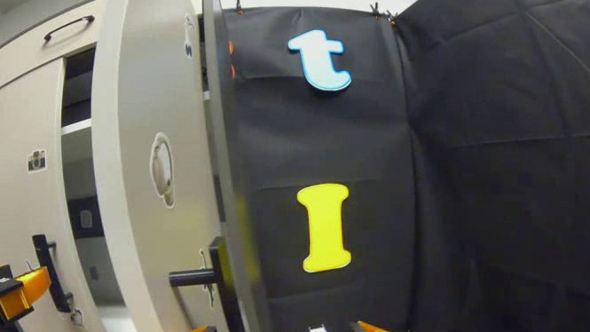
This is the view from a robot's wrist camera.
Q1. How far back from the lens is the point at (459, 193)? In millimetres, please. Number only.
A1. 674

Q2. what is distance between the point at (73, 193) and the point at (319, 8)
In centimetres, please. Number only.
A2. 99.3

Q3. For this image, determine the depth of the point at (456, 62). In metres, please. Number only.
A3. 0.655

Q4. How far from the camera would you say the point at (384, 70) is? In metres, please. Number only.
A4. 0.861

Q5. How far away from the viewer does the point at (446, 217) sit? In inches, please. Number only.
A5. 28.0

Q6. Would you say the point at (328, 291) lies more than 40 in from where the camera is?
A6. no

